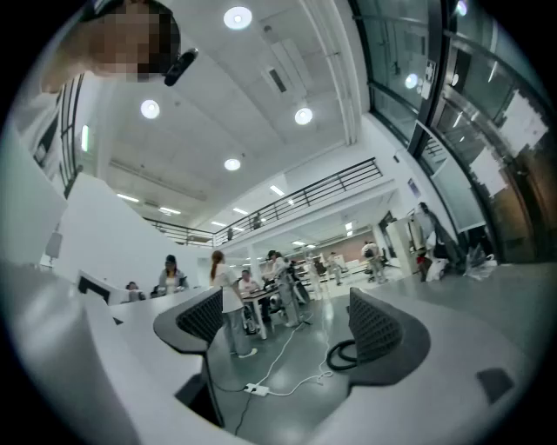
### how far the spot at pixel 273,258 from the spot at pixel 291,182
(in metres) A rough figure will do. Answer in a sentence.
The real-world distance between the spot at pixel 273,258 and the spot at pixel 291,182 is approximately 3.5 metres.

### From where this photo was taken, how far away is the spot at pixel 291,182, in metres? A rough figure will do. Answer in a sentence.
The camera's distance to the spot at pixel 291,182 comes out to 5.1 metres.

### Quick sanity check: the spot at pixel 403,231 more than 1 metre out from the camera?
Yes

